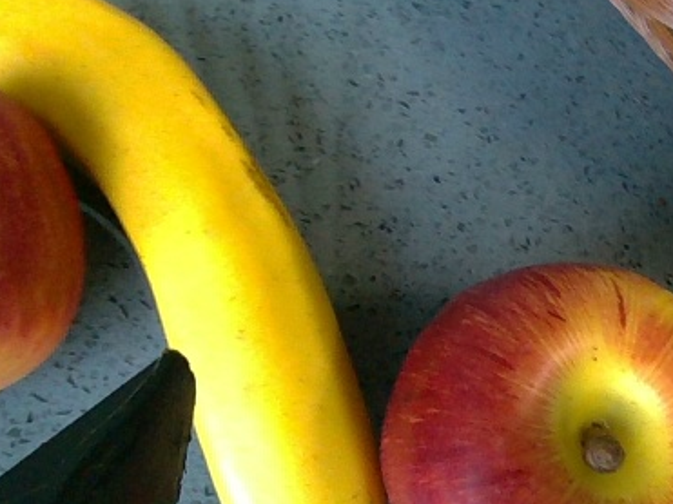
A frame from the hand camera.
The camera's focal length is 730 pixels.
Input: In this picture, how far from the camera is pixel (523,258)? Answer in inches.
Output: around 8.0 in
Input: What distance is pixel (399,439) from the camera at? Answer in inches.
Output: around 5.3 in
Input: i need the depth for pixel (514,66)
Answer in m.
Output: around 0.225 m
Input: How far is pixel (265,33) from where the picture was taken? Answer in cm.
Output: around 22.6 cm
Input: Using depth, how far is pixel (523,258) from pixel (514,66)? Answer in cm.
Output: around 6.5 cm
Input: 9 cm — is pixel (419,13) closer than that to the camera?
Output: no
